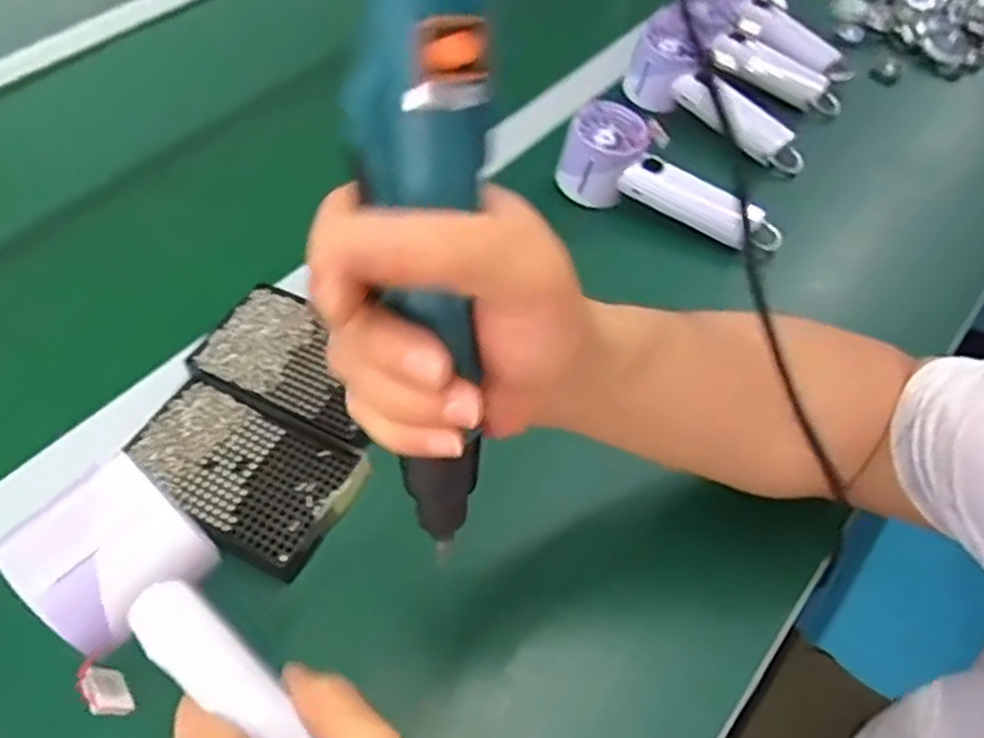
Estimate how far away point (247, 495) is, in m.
0.444
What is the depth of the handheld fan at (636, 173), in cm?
61.3
